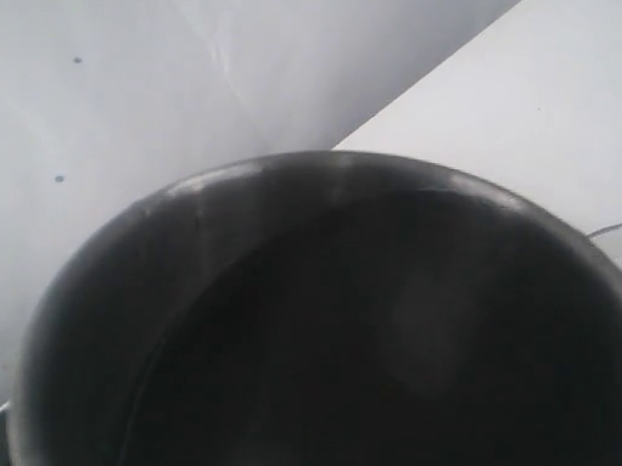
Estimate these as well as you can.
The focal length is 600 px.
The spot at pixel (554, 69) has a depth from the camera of 18.4in.
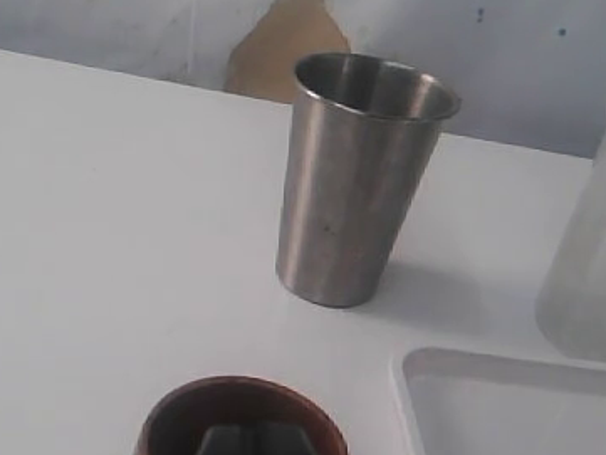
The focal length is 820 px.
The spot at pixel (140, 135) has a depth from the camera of 24.9in.
